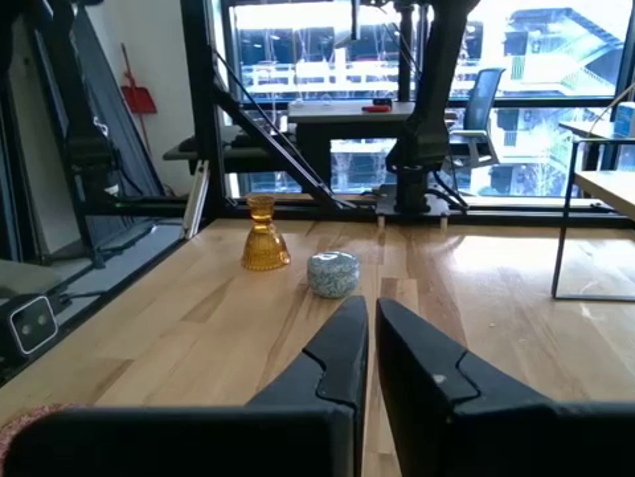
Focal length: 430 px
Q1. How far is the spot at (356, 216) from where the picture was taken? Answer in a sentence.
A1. The camera is 0.77m from the spot at (356, 216).

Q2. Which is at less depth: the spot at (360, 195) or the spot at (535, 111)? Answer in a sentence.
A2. Pretty sure it's the spot at (360, 195).

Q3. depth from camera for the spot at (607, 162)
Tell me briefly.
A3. 2.71m.

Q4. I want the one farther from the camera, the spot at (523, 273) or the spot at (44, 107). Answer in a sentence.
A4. The spot at (44, 107) sits farther back.

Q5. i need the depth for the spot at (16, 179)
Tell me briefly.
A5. Depth: 3.13m.

